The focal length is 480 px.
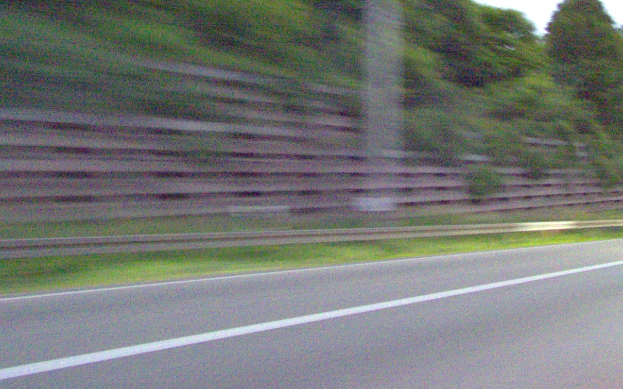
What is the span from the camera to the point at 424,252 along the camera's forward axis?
547 inches

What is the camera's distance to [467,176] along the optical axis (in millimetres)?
22060

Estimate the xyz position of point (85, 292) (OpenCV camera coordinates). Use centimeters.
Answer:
(-354, 149, 794)

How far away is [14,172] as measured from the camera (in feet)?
39.4

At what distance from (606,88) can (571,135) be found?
50.7 feet

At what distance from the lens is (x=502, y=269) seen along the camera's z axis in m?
10.3

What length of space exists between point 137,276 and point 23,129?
219 inches

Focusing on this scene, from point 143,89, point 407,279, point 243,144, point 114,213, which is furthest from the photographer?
point 243,144

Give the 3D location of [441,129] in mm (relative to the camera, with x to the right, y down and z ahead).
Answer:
(5957, -2828, 21598)

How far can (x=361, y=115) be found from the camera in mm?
18923

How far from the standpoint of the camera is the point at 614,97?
40.8 metres

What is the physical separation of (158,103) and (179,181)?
91.5 inches

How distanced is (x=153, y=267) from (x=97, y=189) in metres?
4.30

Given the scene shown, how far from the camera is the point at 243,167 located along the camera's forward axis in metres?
15.4

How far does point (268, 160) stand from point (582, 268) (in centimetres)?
967

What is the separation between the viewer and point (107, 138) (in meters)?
13.2

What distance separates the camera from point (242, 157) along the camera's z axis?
1581cm

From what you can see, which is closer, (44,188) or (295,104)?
(44,188)

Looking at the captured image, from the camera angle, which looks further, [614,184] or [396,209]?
[614,184]

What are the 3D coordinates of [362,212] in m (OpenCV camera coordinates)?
(1.89, 0.63, 17.46)

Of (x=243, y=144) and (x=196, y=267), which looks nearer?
(x=196, y=267)

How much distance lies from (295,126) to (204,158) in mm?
3721

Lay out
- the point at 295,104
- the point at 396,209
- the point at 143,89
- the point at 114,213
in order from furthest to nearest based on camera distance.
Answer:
the point at 396,209 → the point at 295,104 → the point at 143,89 → the point at 114,213
